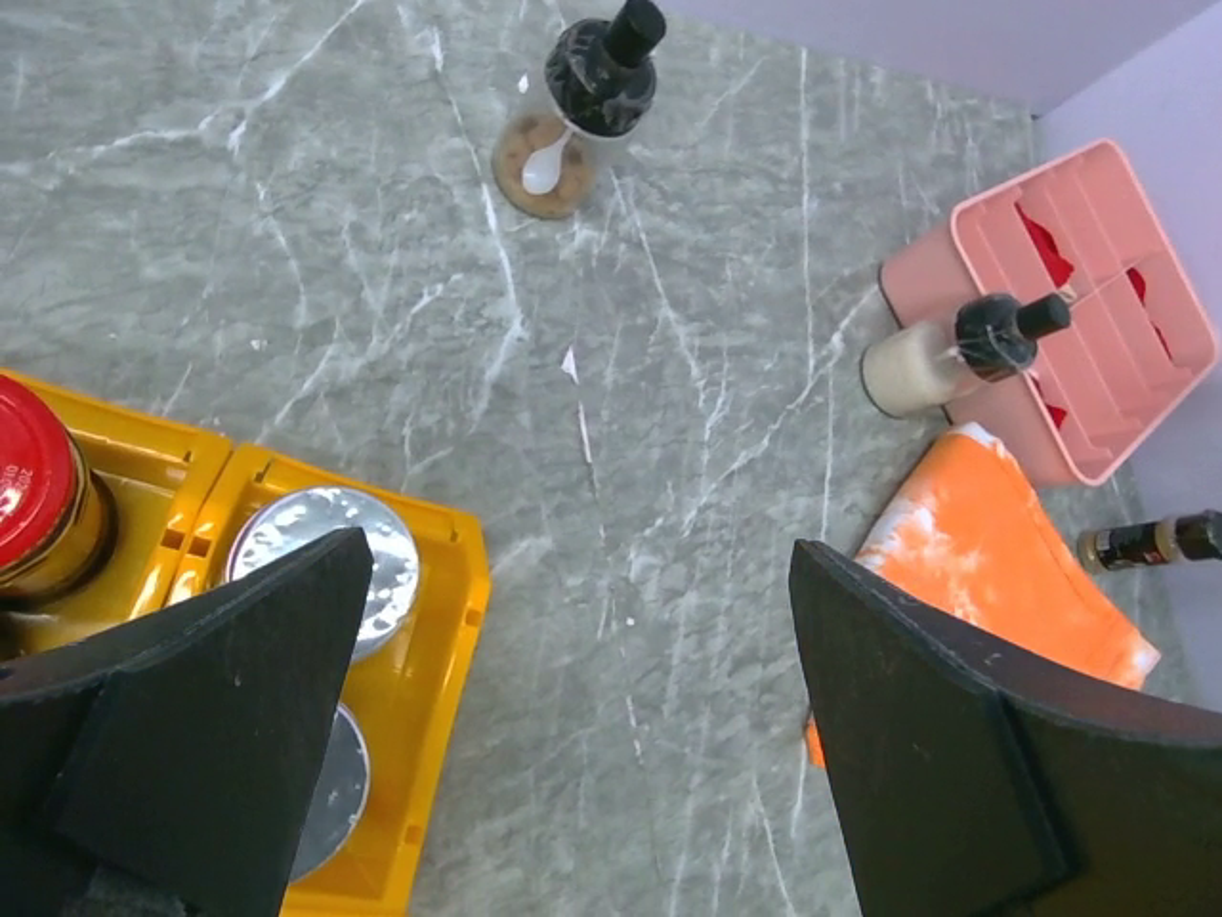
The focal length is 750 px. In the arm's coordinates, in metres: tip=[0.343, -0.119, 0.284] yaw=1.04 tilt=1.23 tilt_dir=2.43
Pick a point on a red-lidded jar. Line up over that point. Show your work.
Red-lidded jar: pixel (58, 511)
Where the gripper would land: (354, 638)
Gap right in the image ~ -0.111 m
Gap up in the image ~ 0.023 m
Image right, in the arm's axes = (cos(yaw), sin(yaw)) = (cos(1.04), sin(1.04)) = (0.506, 0.862)
Image up, in the arm's axes = (-sin(yaw), cos(yaw)) = (-0.862, 0.506)
Move = gap right * image right + gap up * image up = -0.111 * (0.506, 0.862) + 0.023 * (-0.862, 0.506) = (-0.076, -0.084) m
Goal = tip + move = (0.343, -0.119) + (-0.076, -0.084) = (0.267, -0.203) m
Distance to move = sqrt((-0.076)**2 + (-0.084)**2) = 0.113 m
Already lined up (within 0.02 m)? 0.113 >= 0.02, so no
